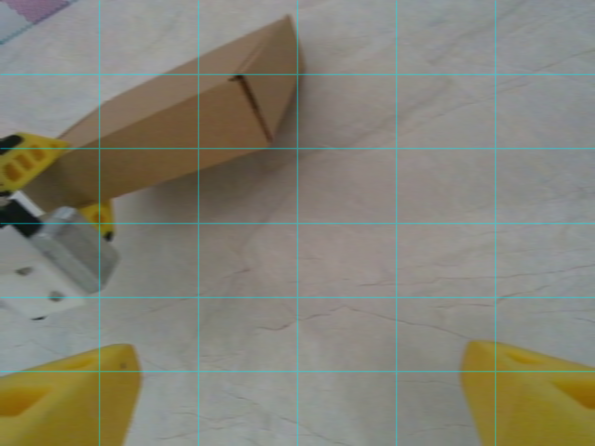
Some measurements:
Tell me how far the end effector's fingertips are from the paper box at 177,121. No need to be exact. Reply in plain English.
Straight-line range from the fingertips to the paper box at 177,121: 6 in.
